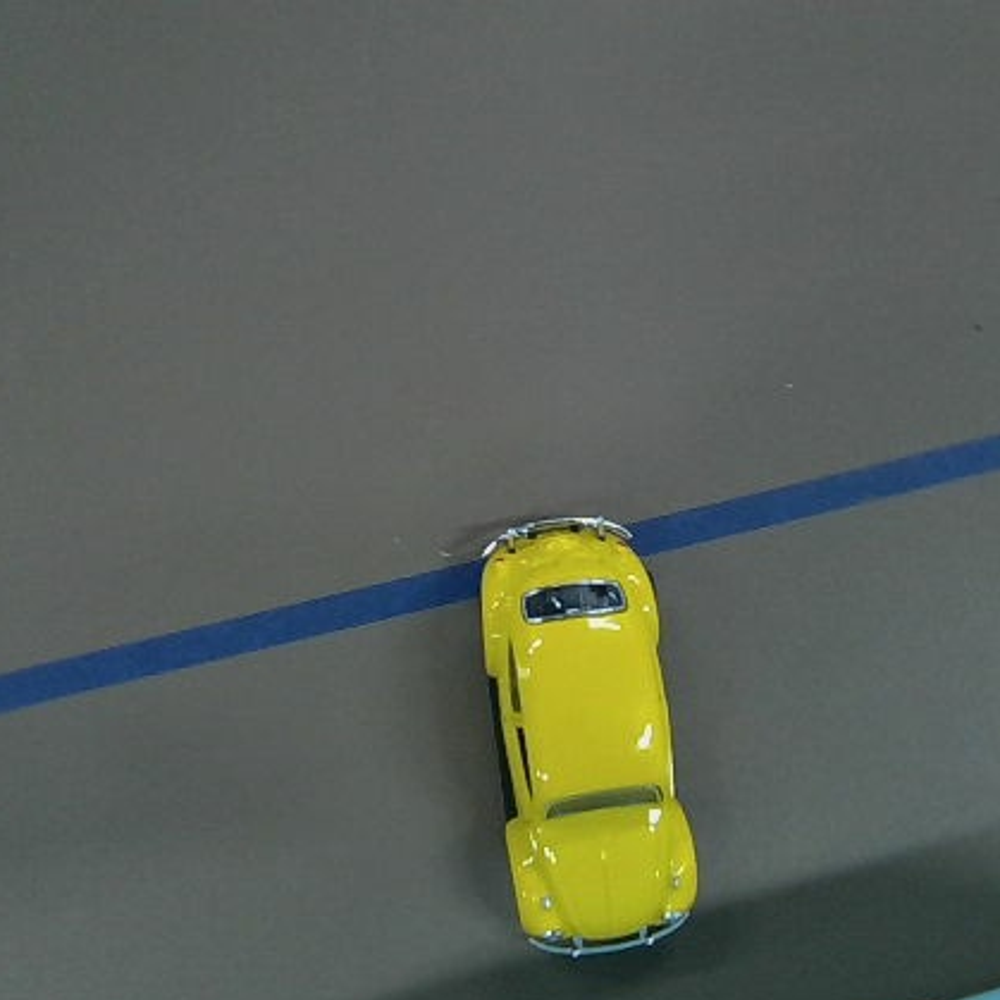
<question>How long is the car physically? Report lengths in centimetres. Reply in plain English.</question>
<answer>Tip to tip, the car measures about 11.0 cm.</answer>
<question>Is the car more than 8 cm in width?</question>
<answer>no</answer>
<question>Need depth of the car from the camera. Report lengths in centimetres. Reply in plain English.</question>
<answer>The car sits 27.0 cm from the camera.</answer>
